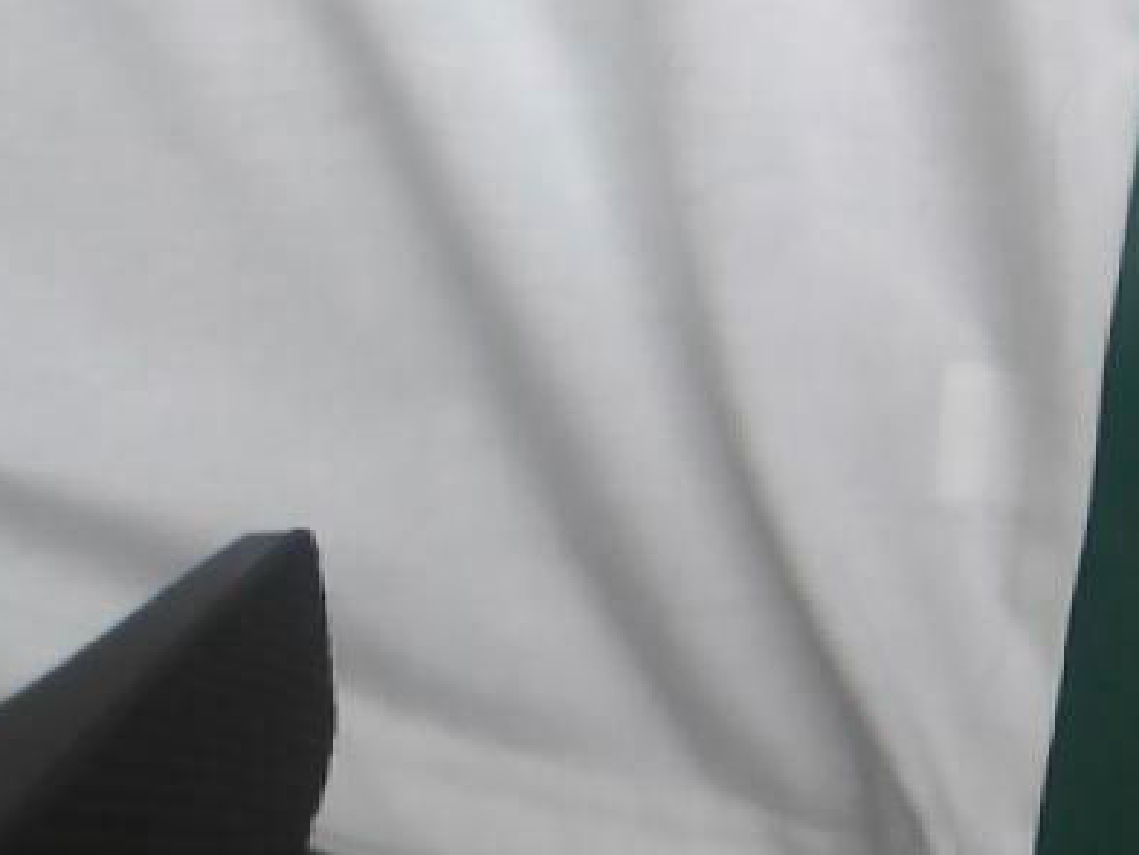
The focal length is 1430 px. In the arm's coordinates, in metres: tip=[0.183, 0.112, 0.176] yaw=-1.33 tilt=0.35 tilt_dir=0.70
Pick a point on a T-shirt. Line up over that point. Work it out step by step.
T-shirt: at (502, 105)
Where the gripper would land: (856, 437)
Gap right in the image ≈ -0.055 m
Gap up in the image ≈ 0.049 m
Image right, in the arm's axes = (cos(yaw), sin(yaw)) = (cos(-1.33), sin(-1.33)) = (0.238, -0.971)
Image up, in the arm's axes = (-sin(yaw), cos(yaw)) = (0.971, 0.238)
Move = gap right · image right + gap up · image up = -0.055 · (0.238, -0.971) + 0.049 · (0.971, 0.238) = (0.034, 0.065) m
Target = tip + move = (0.183, 0.112) + (0.034, 0.065) = (0.217, 0.177) m
Distance to move = √(0.034² + 0.065²) = 0.073 m
Lined up to begin with (within 0.02 m)? 0.073 ≥ 0.02, so no
